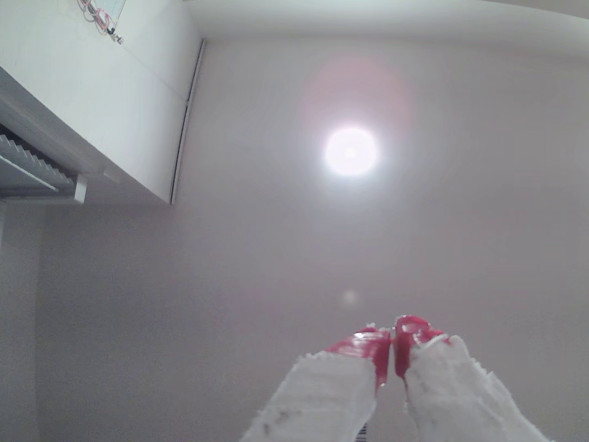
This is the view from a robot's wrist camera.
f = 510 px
**If I'm looking through this camera, how far away is the spot at pixel 198,21?
[1] 89.9 cm [2] 45.8 cm**
1

**how far away is the spot at pixel 198,21 from the spot at pixel 40,251
[1] 118.6 cm [2] 14.1 cm [3] 58.4 cm [4] 28.7 cm**
3

**Guess how far the spot at pixel 431,81 is from the lens.
[1] 44.0 cm [2] 87.1 cm**
2

**In this image, which is closer: the spot at pixel 106,210 or the spot at pixel 520,238?
[1] the spot at pixel 106,210 [2] the spot at pixel 520,238**
2

**Is the spot at pixel 111,228 less than 50 cm out from the lens?
[1] Yes [2] No**
2

**Camera distance of the spot at pixel 40,251?
[1] 55.6 cm [2] 95.6 cm**
2

